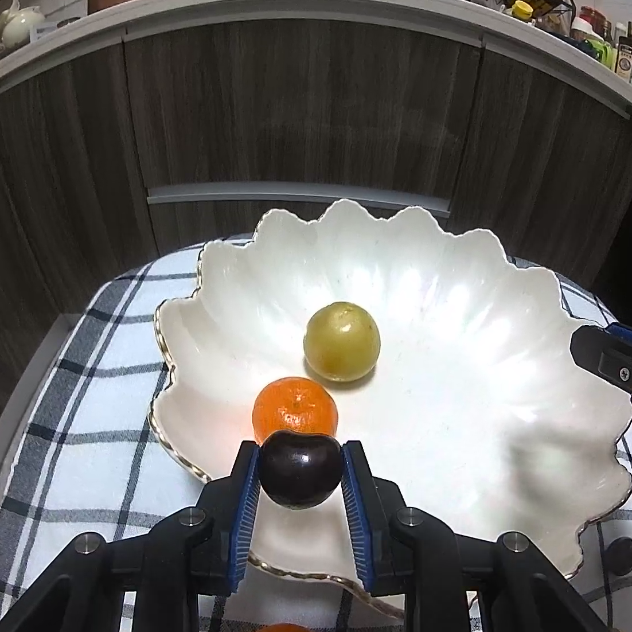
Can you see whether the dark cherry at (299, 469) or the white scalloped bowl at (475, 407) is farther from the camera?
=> white scalloped bowl
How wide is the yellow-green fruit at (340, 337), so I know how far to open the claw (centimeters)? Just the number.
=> 4.5
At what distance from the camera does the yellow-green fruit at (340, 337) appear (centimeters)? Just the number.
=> 19.7
